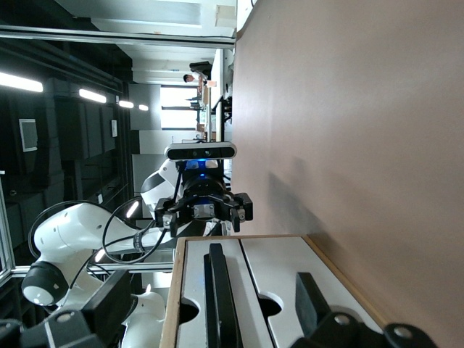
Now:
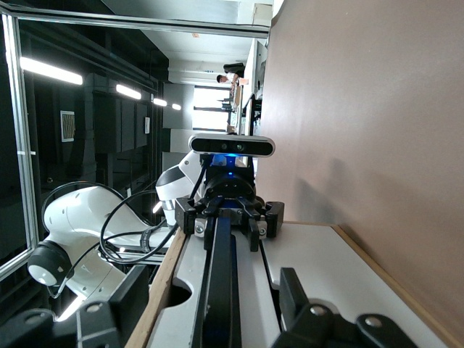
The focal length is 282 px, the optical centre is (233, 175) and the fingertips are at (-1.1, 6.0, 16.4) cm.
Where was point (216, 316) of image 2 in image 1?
[226, 328]
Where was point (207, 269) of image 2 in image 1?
[211, 289]
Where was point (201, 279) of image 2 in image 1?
[204, 296]
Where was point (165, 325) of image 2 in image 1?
[185, 337]
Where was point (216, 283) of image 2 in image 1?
[222, 301]
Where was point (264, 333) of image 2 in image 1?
[258, 336]
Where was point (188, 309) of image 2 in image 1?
[199, 323]
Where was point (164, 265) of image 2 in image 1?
[172, 287]
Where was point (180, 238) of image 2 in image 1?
[180, 261]
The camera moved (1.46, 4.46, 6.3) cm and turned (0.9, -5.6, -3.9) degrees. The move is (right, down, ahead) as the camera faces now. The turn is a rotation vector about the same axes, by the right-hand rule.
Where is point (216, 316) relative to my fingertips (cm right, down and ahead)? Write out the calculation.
In image 1: (226, 328)
Lens distortion: small
Corrected for the turn = (226, 328) rotated by (-0.9, 5.6, 3.9) degrees = (243, 334)
Shift in x = 243 − 216 = 27 px
Pixels from centre = 243 − 233 = 10 px
Depth = (focal length × move right − pixels from centre × move ahead) ÷ shift = (282 × 1.46 − 10 × 6.3) ÷ 27 = (411.72 − 63) ÷ 27 = 348.72 ÷ 27 = 12.9 cm
Right of the camera = (x − centre x) × depth ÷ focal length = (216 − 233) × 12.9 ÷ 282 = -0.8 cm
Down from the camera = (y − centre y) × depth ÷ focal length = (316 − 175) × 12.9 ÷ 282 = 6.5 cm
From the fingertips = (right, down, depth) − fingertips = (-0.8, 6.5, 12.9) − (-1.1, 6.0, 16.4) = (0.3, 0.5, -3.5) cm
Between the fingers? maybe
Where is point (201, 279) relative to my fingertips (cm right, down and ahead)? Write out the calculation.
In image 1: (204, 296)
Lens distortion: small
Corrected for the turn = (204, 296) rotated by (-0.9, 5.6, 3.9) degrees = (223, 299)
Shift in x = 223 − 201 = 22 px
Pixels from centre = 223 − 233 = -10 px
Depth = (focal length × move right − pixels from centre × move ahead) ÷ shift = (282 × 1.46 − (-10) × 6.3) ÷ 22 = (411.72 − (-63)) ÷ 22 = 474.72 ÷ 22 = 21.6 cm
Right of the camera = (x − centre x) × depth ÷ focal length = (201 − 233) × 21.6 ÷ 282 = -2.5 cm
Down from the camera = (y − centre y) × depth ÷ focal length = (279 − 175) × 21.6 ÷ 282 = 8.0 cm
From the fingertips = (right, down, depth) − fingertips = (-2.5, 8.0, 21.6) − (-1.1, 6.0, 16.4) = (-1.4, 2.0, 5.2) cm
Between the fingers? no
